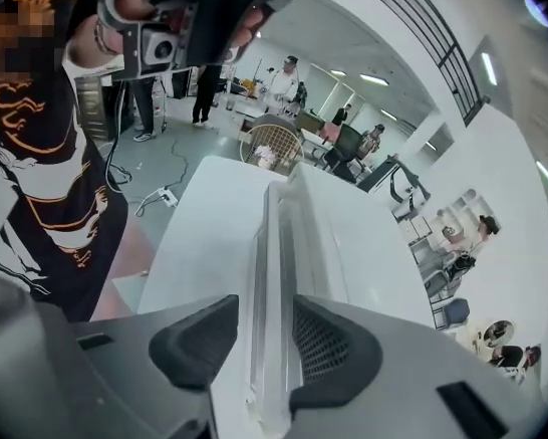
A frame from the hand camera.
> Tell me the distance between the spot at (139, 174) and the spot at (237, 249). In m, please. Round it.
1.51 meters
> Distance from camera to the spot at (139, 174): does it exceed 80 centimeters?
yes
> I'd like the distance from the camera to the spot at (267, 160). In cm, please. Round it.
112 centimeters
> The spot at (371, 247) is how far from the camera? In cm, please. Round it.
18 centimeters
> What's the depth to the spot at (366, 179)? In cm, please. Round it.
266 centimeters
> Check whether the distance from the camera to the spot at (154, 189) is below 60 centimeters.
no
